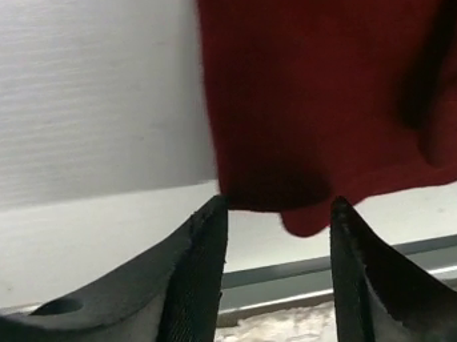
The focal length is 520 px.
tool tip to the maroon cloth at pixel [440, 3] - 76 millimeters
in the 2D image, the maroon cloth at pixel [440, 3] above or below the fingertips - above
